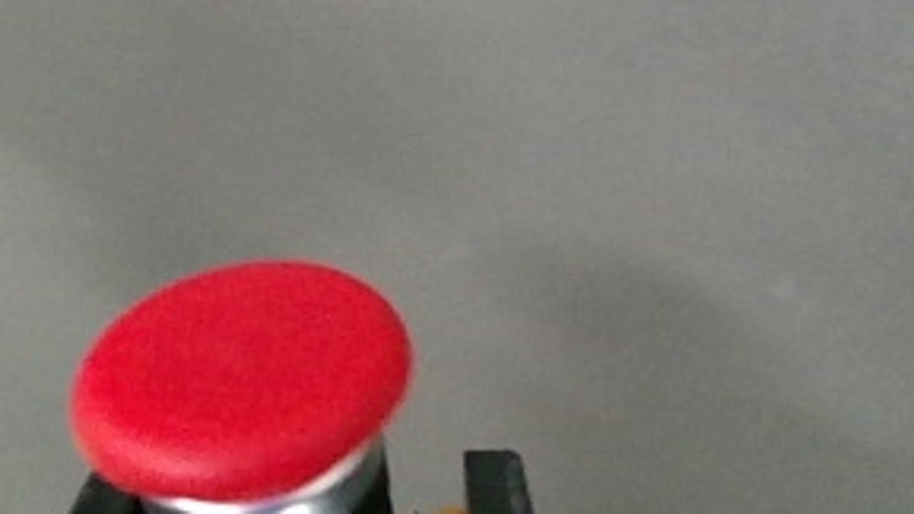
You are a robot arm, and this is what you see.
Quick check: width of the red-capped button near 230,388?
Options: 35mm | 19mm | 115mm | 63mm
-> 35mm
